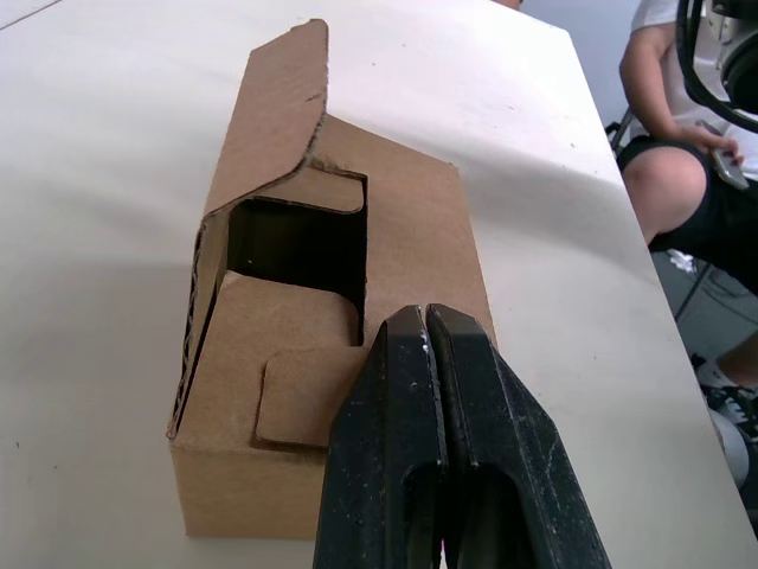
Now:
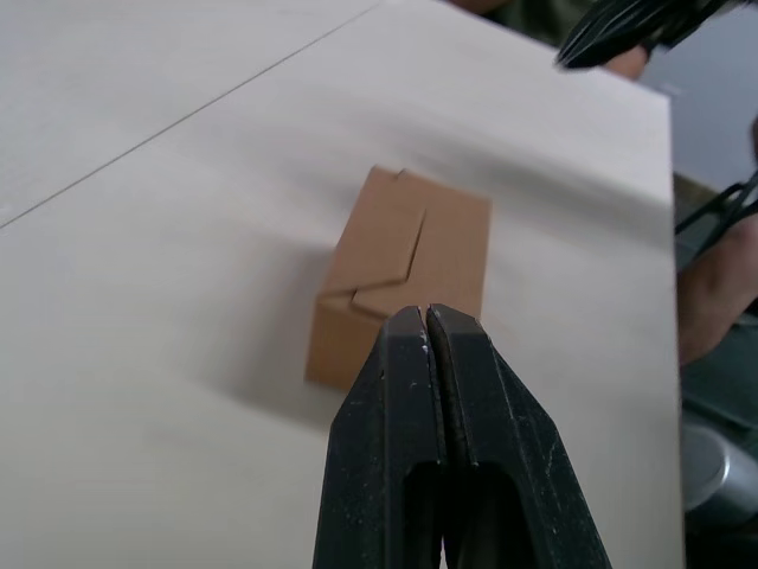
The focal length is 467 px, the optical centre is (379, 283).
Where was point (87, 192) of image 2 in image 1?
out of view
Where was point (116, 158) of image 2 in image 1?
out of view
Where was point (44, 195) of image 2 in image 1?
out of view
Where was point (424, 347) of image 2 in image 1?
on the gripper
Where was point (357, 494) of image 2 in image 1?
on the gripper
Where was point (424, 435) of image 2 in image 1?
on the gripper
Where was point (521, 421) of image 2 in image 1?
on the gripper
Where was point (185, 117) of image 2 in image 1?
out of view
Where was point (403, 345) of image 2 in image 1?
on the gripper
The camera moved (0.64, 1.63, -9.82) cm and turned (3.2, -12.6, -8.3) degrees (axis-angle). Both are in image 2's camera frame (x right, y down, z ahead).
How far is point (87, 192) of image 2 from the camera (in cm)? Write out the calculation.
Match in image 1: out of view, so can't triangulate
Estimated depth ≈ 28.7 cm
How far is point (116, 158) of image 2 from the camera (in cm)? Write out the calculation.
Match in image 1: out of view, so can't triangulate
Estimated depth ≈ 31.0 cm
